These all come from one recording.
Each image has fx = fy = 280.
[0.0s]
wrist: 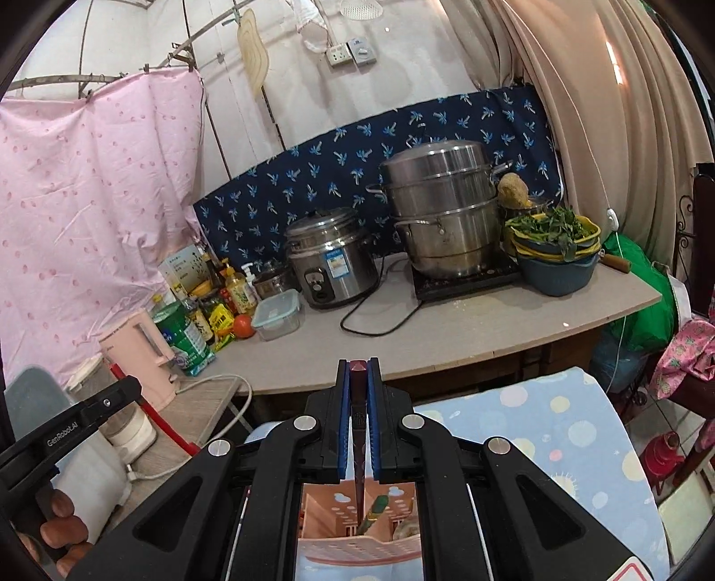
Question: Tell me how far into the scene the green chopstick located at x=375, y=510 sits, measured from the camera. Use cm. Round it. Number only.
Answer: 14

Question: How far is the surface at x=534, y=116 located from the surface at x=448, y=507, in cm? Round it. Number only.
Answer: 108

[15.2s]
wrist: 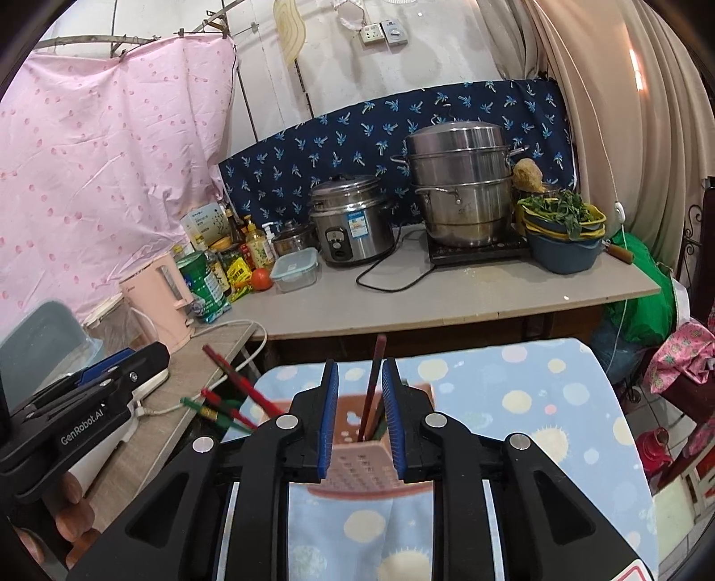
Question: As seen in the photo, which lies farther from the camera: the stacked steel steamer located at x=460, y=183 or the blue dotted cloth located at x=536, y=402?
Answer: stacked steel steamer

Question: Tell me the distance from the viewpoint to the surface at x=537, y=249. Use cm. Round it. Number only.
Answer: 58

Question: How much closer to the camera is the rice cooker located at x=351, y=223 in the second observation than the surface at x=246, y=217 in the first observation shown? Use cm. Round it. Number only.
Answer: 25

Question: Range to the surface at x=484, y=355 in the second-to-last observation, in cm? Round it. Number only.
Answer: 47

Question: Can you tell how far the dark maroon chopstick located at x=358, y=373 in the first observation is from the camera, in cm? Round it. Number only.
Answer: 11

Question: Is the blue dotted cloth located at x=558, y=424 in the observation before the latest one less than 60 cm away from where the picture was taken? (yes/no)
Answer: Yes.

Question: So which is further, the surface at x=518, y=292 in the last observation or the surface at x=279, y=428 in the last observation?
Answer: surface at x=518, y=292 in the last observation

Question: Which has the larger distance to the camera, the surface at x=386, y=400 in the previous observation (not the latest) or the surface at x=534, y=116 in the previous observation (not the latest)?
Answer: surface at x=534, y=116 in the previous observation (not the latest)

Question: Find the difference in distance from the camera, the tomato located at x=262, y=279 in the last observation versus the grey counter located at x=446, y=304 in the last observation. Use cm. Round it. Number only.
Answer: 30

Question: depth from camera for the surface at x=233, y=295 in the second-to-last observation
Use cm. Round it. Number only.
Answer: 94

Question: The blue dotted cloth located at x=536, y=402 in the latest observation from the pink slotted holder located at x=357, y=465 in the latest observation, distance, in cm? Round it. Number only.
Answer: 28

